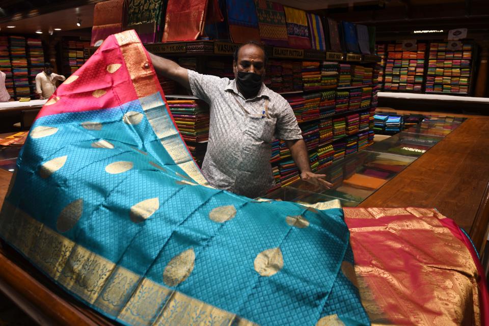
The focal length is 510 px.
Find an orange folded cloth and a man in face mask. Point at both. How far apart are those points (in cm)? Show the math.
Orange folded cloth: pixel (364, 181), depth ≈ 247.2 cm
Man in face mask: pixel (243, 124), depth ≈ 232.7 cm
Difference across the image ≈ 64.8 cm
Depth difference = 247.2 - 232.7 = 14.5 cm
Straight-line distance = √(difference across the image² + depth difference²) = √(64.8² + 14.5²) = 66.4 cm
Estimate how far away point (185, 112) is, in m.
3.063
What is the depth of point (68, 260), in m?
1.260
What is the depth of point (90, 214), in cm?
125.9
